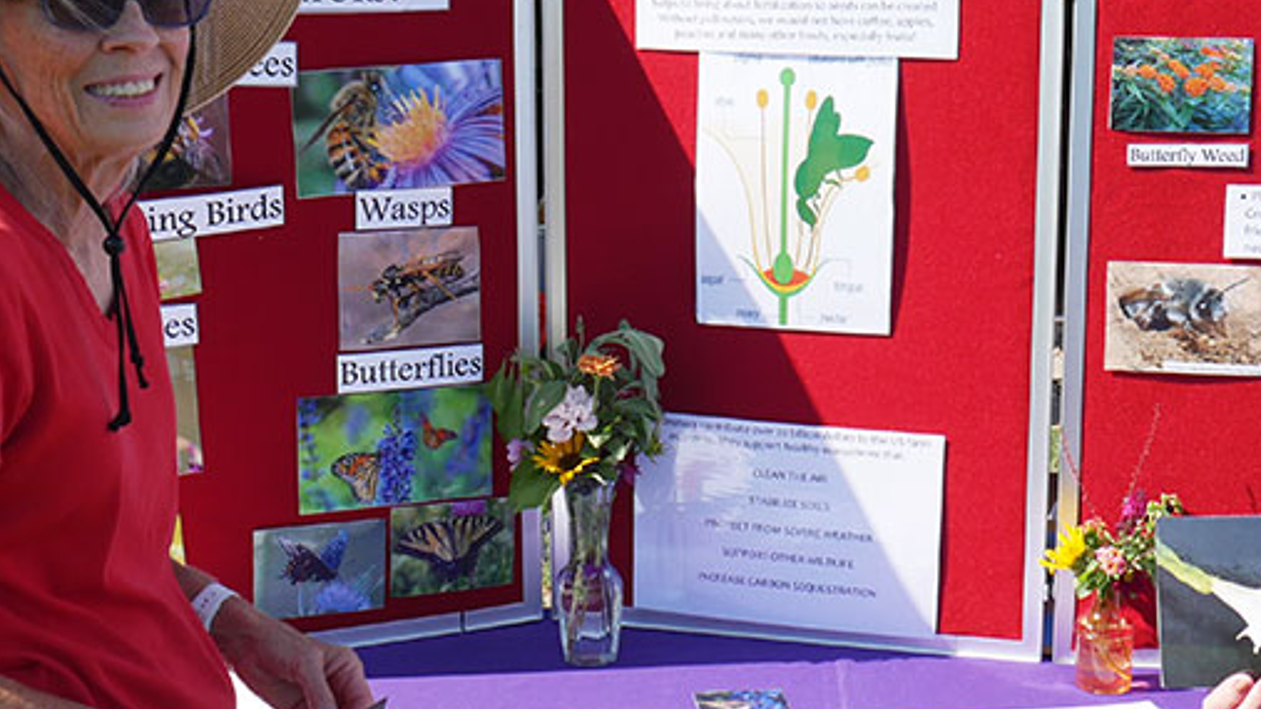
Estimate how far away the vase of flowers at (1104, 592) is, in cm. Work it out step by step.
Endpoints: (1139, 489), (1082, 690)
Real size ~ 31.5 cm
Size in the image = sqrt((1139 - 1082)**2 + (690 - 489)**2) = 209 px
Focal length ~ 1800 px
Distance = focal length * real size / size in the image = 1800 * 31.5 / 209 = 271.3 cm
